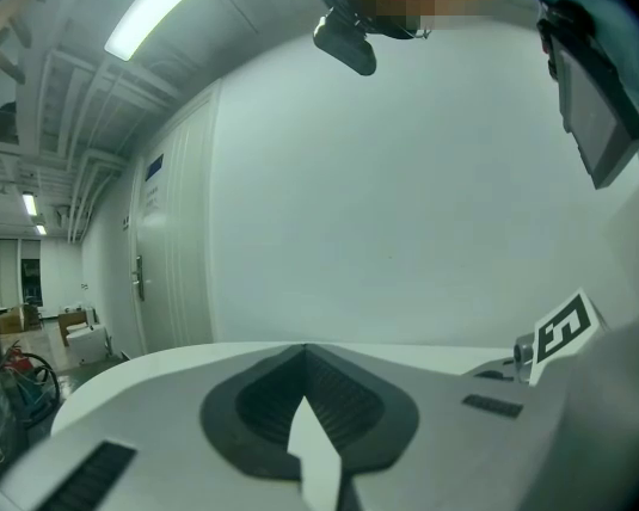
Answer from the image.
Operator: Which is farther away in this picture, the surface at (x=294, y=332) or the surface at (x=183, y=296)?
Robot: surface at (x=183, y=296)
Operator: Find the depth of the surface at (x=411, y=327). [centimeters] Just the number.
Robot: 41.8
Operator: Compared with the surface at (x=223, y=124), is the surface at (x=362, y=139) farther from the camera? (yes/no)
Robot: no
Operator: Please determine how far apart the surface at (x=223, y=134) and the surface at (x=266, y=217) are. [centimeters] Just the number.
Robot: 46.5
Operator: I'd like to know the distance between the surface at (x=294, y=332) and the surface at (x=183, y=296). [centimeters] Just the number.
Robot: 63.3
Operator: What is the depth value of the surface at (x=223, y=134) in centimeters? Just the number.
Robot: 61.1
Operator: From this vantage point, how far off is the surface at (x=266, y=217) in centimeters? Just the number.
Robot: 54.6
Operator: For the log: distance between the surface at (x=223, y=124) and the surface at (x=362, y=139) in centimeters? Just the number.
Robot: 60.9
